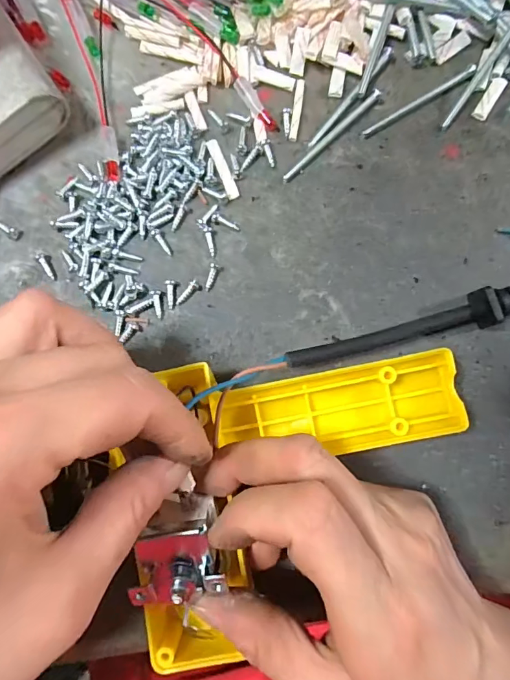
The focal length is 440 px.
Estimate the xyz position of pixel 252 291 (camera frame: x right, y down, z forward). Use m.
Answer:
(-0.001, -0.023, 0.211)

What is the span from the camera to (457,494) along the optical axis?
197 millimetres

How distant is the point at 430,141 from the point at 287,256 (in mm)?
90

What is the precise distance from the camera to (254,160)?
217mm

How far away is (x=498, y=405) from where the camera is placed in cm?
20.2

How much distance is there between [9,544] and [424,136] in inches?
9.09

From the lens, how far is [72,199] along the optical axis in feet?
0.71

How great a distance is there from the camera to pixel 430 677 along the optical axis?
12.7cm

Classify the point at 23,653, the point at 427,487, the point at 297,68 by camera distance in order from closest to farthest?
the point at 23,653 < the point at 427,487 < the point at 297,68

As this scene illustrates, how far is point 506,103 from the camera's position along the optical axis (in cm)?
21.3

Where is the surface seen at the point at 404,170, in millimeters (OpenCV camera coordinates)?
(73, -83, 216)

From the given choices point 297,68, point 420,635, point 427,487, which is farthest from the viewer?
point 297,68

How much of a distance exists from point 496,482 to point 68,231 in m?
0.23

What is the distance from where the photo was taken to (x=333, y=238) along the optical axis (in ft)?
0.70

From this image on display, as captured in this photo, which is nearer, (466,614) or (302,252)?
(466,614)

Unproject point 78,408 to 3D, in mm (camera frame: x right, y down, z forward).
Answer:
(-43, 17, 107)

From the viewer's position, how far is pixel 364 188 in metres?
0.21

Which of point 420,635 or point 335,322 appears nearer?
point 420,635

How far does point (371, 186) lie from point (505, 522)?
166 millimetres

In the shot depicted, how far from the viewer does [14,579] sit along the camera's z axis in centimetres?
9.9

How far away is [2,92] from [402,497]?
0.774ft

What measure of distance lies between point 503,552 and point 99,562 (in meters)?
0.17

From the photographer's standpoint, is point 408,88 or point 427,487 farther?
point 408,88
